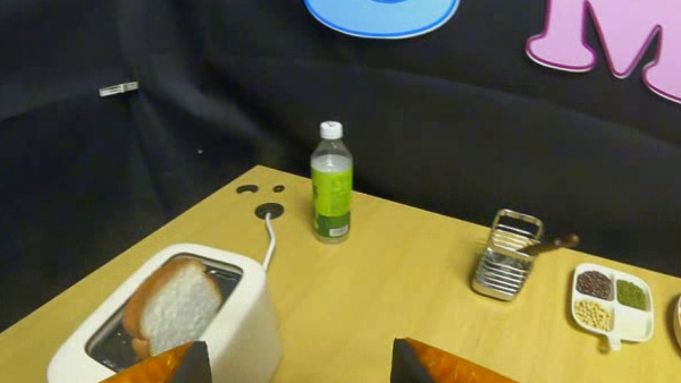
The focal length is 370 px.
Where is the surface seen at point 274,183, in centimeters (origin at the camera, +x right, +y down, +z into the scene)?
(-14.4, -2.2, 80.0)

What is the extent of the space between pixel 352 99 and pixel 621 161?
52.6cm

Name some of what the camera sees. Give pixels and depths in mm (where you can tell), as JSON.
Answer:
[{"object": "small wire basket", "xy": [504, 255]}, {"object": "divided dish", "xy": [612, 301], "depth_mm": 431}, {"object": "white cord", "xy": [270, 252]}, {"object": "wooden table", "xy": [361, 311], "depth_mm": 480}, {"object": "white toaster", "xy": [238, 342], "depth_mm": 261}, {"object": "bottle", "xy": [331, 183], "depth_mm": 551}]

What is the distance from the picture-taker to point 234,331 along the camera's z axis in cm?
25.2

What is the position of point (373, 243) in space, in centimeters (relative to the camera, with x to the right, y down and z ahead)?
(5.6, 9.7, 60.7)

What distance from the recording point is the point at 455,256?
570 mm

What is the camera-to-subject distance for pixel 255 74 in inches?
29.89

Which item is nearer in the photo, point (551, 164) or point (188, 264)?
point (188, 264)

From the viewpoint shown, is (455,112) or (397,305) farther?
(455,112)

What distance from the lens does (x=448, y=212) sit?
72.9 cm

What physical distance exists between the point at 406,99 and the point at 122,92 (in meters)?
0.68

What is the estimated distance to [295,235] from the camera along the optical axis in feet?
2.08

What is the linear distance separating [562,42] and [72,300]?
920 mm

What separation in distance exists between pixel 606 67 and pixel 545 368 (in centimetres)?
51.9

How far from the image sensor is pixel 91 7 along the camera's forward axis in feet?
2.07

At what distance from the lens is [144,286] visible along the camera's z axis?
22.6 centimetres

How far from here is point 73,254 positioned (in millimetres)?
755

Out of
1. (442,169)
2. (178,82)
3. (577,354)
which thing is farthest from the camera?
(178,82)
